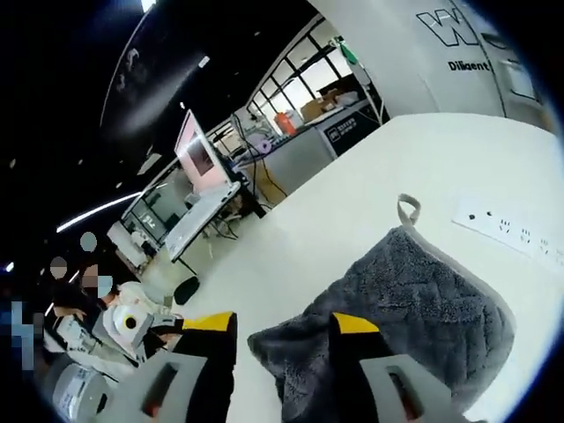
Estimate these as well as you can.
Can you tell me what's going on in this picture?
A gripper with yellow-tipped fingers is positioned over a dark grey quilted cloth on a white table, with an open laptop and an office-like room in the background.
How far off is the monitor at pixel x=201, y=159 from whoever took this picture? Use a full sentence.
Relative to the camera, the monitor at pixel x=201, y=159 sits at a depth of 0.48 m.
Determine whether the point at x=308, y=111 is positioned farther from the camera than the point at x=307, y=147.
Yes
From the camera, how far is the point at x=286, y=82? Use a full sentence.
The range from the camera to the point at x=286, y=82 is 3.54 m.
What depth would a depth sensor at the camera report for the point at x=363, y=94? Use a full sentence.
Looking through the camera, the point at x=363, y=94 is about 1.71 m away.
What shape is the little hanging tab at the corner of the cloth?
It is a narrow, rounded loop.
